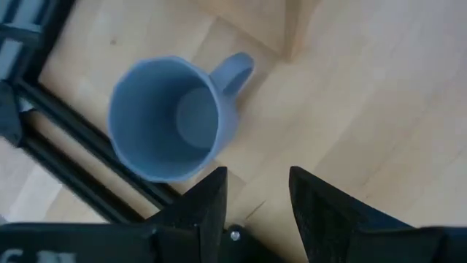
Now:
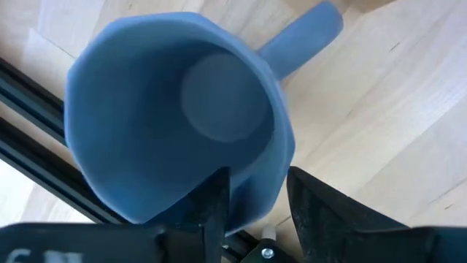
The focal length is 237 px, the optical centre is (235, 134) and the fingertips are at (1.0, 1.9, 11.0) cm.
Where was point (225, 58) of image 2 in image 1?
[202, 89]
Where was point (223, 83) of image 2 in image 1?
[203, 106]
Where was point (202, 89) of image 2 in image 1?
[189, 110]
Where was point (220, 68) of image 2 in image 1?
[200, 96]
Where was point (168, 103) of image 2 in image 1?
[166, 118]
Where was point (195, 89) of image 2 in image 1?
[185, 111]
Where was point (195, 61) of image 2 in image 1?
[185, 92]
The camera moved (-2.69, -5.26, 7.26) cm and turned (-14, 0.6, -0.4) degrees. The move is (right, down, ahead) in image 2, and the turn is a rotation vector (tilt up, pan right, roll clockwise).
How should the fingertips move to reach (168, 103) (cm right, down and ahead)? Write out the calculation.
Match in image 1: (166, 118)
Lens distortion: small
Corrected for the turn = (166, 118) rotated by (14, -0.6, 0.4) degrees = (160, 57)
Disparity in y = 57 - 103 = -46 px
Pixels from centre = 57 - 134 = -77 px
Depth = (focal length * move down - pixels from centre * move ahead) / disparity = (237 * (-5.26) - (-77) * 7.26) / (-46) = (-1246.62 - (-559.02)) / (-46) = -687.6 / (-46) = 14.9 cm
Right of the camera = (x - centre x) * depth / focal length = (168 - 235) * 14.9 / 237 = -4.2 cm
Down from the camera = (y - centre y) * depth / focal length = (103 - 134) * 14.9 / 237 = -1.9 cm
Offset = (right, down, depth) - fingertips = (-4.2, -1.9, 14.9) - (1.0, 1.9, 11.0) = (-5.2, -3.8, 3.9) cm
Would the fingertips close on that exact spot? no
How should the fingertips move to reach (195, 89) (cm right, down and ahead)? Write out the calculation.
Match in image 1: (185, 111)
Lens distortion: small
Corrected for the turn = (185, 111) rotated by (14, -0.6, 0.4) degrees = (180, 49)
Disparity in y = 49 - 89 = -40 px
Pixels from centre = 49 - 134 = -85 px
Depth = (focal length * move down - pixels from centre * move ahead) / disparity = (237 * (-5.26) - (-85) * 7.26) / (-40) = (-1246.62 - (-617.1)) / (-40) = -629.52 / (-40) = 15.7 cm
Right of the camera = (x - centre x) * depth / focal length = (195 - 235) * 15.7 / 237 = -2.6 cm
Down from the camera = (y - centre y) * depth / focal length = (89 - 134) * 15.7 / 237 = -3.0 cm
Offset = (right, down, depth) - fingertips = (-2.6, -3.0, 15.7) - (1.0, 1.9, 11.0) = (-3.6, -4.9, 4.7) cm
Would the fingertips close on that exact spot? no
